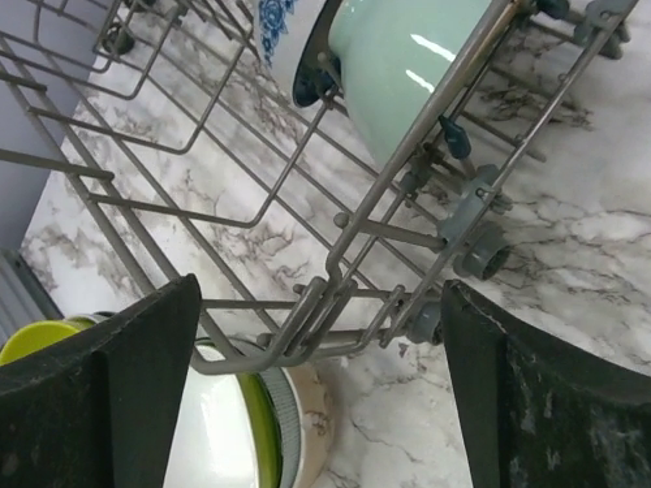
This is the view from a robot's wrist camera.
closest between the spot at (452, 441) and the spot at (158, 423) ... The spot at (158, 423)
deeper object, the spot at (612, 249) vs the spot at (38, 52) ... The spot at (38, 52)
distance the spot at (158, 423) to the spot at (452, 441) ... 225 mm
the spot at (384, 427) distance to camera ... 326 mm
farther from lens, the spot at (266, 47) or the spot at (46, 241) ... The spot at (46, 241)
